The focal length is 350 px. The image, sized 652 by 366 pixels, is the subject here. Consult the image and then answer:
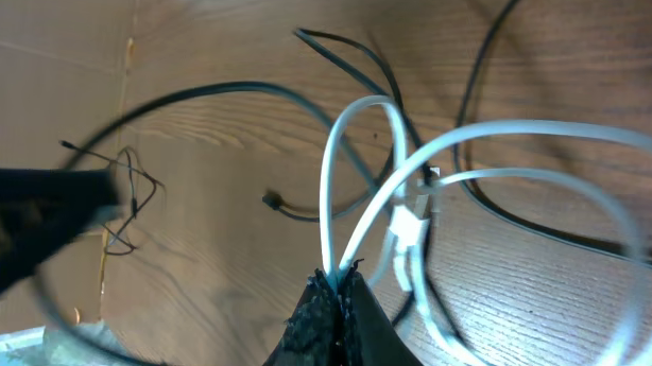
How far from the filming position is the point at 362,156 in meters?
0.329

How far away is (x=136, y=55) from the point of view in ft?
2.498

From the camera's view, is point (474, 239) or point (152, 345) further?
point (152, 345)

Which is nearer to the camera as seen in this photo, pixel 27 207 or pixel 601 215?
pixel 27 207

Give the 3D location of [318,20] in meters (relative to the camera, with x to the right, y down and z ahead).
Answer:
(-0.009, -0.180, 0.380)

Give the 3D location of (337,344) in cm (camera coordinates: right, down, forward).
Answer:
(0.2, 3.0, 6.5)

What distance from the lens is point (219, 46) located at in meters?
0.520

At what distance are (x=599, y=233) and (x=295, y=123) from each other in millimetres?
292

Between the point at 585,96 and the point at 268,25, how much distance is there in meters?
0.359

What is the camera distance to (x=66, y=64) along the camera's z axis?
0.718 m

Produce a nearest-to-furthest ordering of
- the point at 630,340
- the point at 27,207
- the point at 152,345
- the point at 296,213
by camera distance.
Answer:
1. the point at 27,207
2. the point at 630,340
3. the point at 296,213
4. the point at 152,345

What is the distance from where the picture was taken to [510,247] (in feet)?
0.784

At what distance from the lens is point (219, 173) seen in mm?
499

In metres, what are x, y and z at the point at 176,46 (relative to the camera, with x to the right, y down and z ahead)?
(-0.272, -0.250, 0.622)

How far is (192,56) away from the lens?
578 millimetres

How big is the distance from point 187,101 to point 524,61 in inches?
20.03

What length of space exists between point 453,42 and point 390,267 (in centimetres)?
19.4

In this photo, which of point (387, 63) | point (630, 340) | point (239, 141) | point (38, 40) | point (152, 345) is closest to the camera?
point (630, 340)

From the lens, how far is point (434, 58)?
28.4cm

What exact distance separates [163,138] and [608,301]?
66.0 centimetres

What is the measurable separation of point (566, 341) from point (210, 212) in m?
0.439

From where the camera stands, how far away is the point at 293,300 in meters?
0.381

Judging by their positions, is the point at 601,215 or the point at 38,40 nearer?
the point at 601,215
